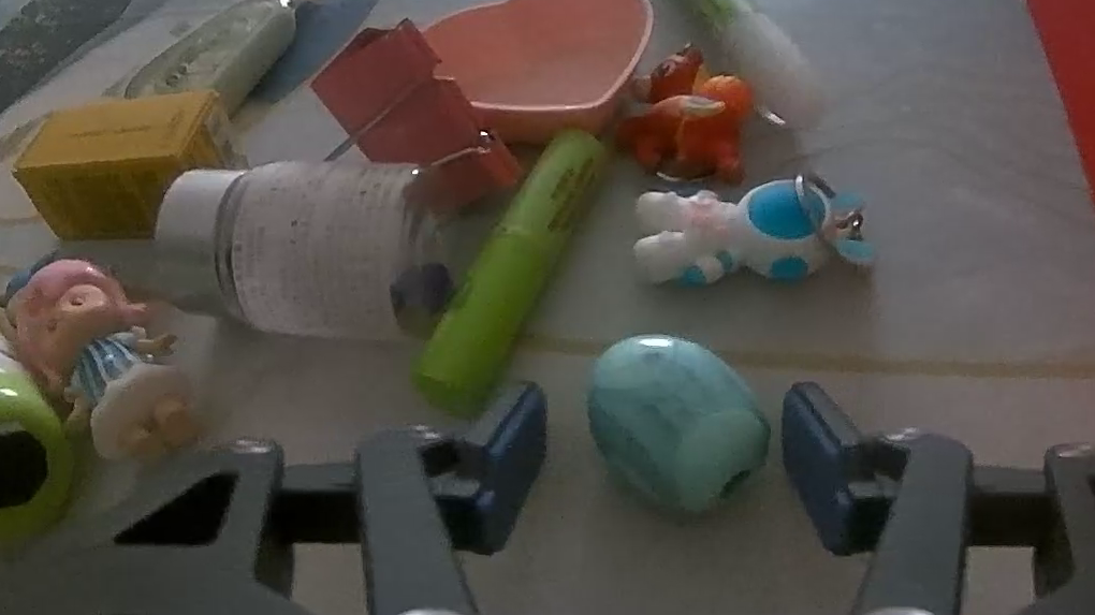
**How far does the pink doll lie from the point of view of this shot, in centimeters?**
14.9 cm

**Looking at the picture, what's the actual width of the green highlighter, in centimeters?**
1.7 cm

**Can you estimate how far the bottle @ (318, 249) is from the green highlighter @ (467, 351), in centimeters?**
3.8 cm

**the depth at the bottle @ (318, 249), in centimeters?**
15.3 cm

